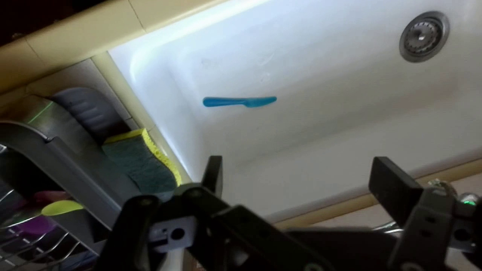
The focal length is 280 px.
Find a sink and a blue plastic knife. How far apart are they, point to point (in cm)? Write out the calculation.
Sink: at (320, 71), depth ≈ 64.0 cm
Blue plastic knife: at (240, 101), depth ≈ 65.3 cm
Gap in the image plane ≈ 19.8 cm
Depth gap = 65.3 - 64.0 = 1.3 cm
Total distance = sqrt(gap in the image plane^2 + depth gap^2) = sqrt(19.8^2 + 1.3^2) = 19.8 cm
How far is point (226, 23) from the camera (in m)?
0.556
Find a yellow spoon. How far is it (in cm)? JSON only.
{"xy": [62, 208], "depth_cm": 32.0}
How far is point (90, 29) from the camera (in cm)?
37.8
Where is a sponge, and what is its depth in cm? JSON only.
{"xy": [145, 162], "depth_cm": 42.1}
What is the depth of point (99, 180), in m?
0.381
